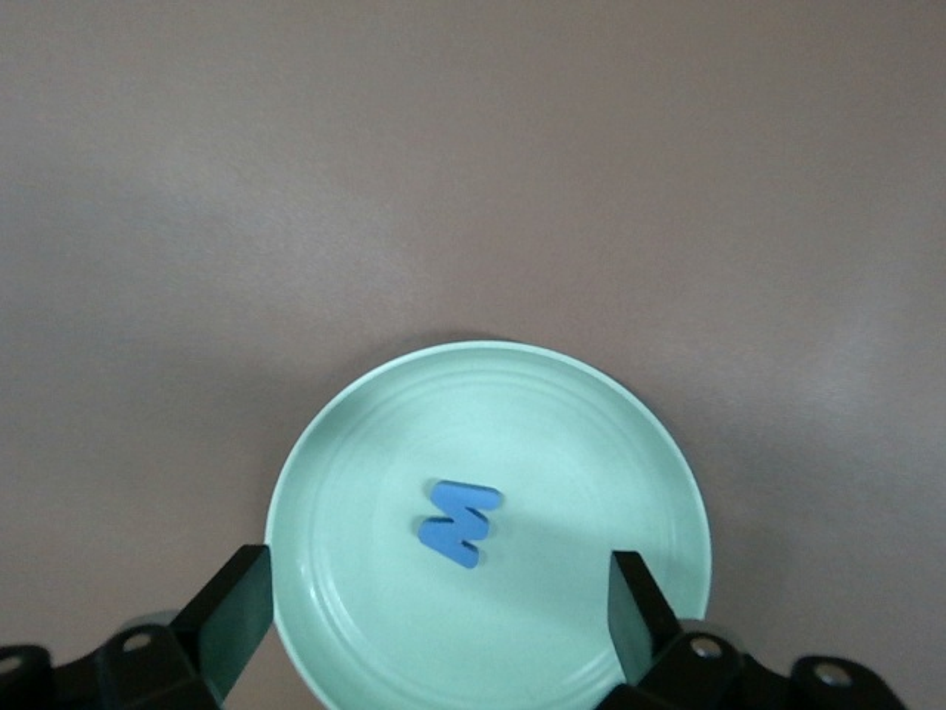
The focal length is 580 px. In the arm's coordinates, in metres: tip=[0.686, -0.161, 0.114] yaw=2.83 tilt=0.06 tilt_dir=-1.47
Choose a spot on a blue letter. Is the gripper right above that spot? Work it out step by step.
Blue letter: at (458, 521)
Where the gripper would land: (462, 486)
Offset right in the picture ≈ -0.002 m
Offset up in the picture ≈ -0.016 m
Picture right, in the arm's axes = (cos(yaw), sin(yaw)) = (cos(2.83), sin(2.83)) = (-0.952, 0.307)
Picture up, in the arm's axes = (-sin(yaw), cos(yaw)) = (-0.307, -0.952)
Move = offset right × picture right + offset up × picture up = -0.002 × (-0.952, 0.307) + (-0.016) × (-0.307, -0.952) = (0.007, 0.015) m
Goal = tip + move = (0.686, -0.161) + (0.007, 0.015) = (0.693, -0.146) m
Length of the move = √(0.007² + 0.015²) = 0.017 m
Lined up (within 0.02 m)? 0.017 < 0.02, so yes
